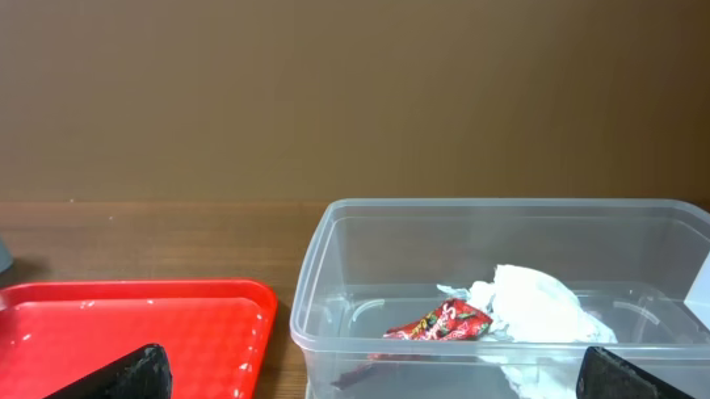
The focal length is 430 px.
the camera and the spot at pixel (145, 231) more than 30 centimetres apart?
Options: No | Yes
Yes
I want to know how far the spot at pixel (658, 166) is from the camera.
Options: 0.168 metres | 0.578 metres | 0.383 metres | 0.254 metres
0.578 metres
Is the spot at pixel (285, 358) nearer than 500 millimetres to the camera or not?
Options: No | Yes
Yes
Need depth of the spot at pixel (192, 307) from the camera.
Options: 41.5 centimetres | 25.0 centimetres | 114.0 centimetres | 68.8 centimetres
41.5 centimetres
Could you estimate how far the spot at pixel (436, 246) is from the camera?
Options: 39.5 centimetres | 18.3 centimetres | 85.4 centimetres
39.5 centimetres
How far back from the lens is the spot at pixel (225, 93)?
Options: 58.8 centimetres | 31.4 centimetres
58.8 centimetres
